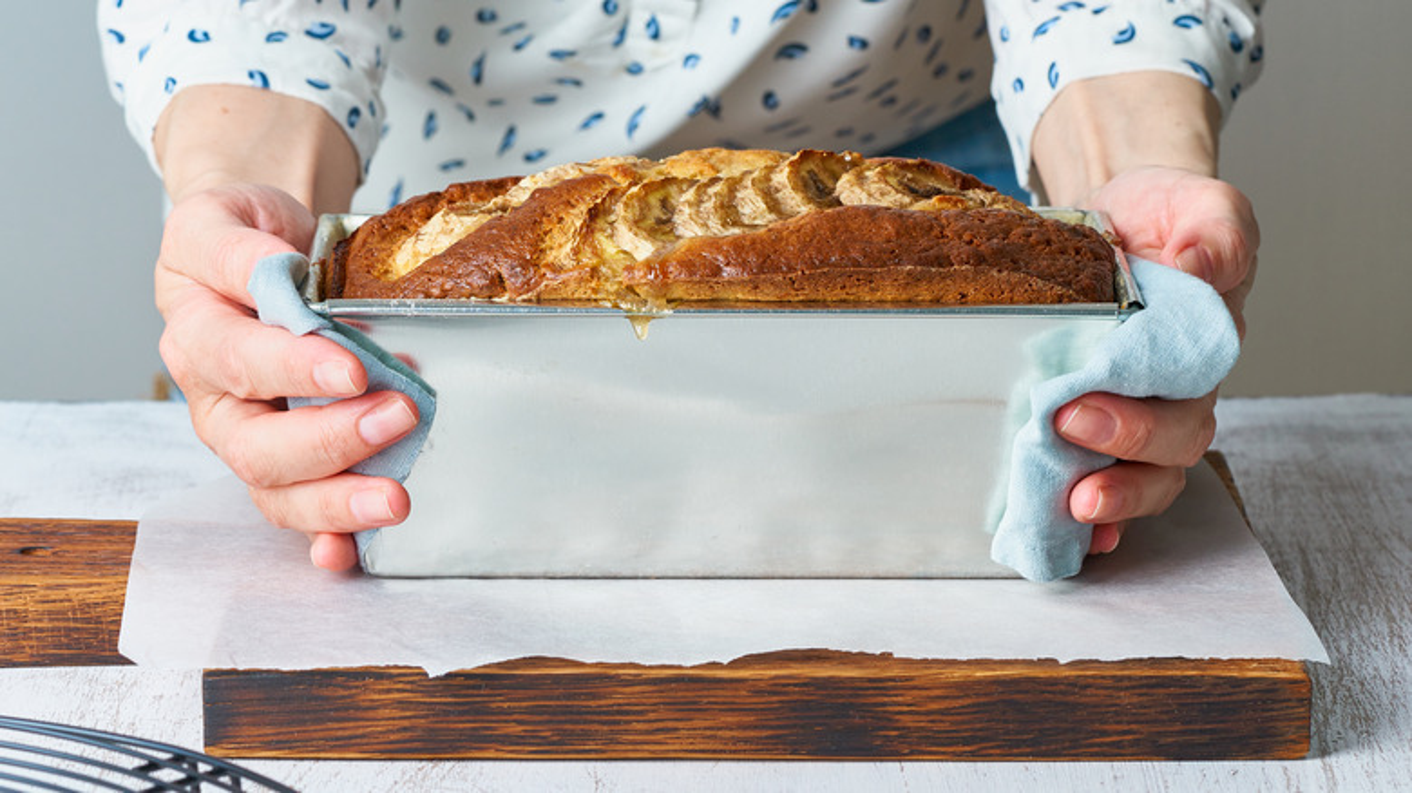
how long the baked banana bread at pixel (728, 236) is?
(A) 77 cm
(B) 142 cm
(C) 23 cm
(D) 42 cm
C
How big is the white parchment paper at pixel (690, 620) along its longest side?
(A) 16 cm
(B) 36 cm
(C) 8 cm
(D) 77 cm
B
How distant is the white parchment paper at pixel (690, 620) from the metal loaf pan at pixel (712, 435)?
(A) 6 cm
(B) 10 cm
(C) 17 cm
A
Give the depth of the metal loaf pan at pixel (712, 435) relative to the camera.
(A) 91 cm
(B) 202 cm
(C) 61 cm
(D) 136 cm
C
